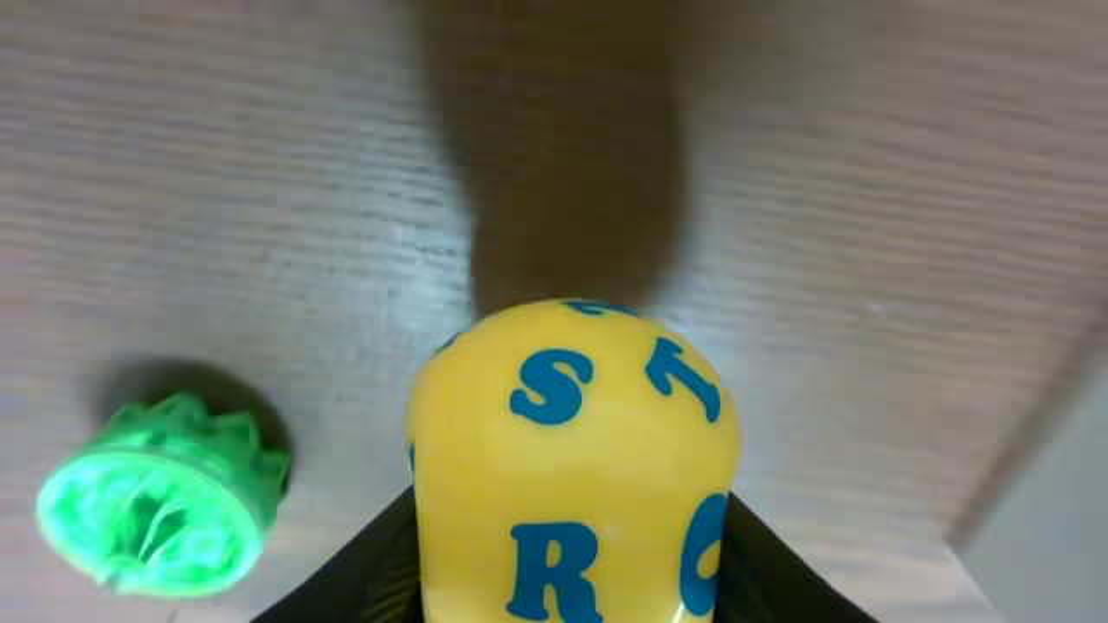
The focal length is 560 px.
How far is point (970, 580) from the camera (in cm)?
19.1
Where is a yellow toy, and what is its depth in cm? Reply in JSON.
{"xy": [572, 459], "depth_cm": 6.5}
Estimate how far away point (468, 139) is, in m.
0.115
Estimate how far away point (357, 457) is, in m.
0.160
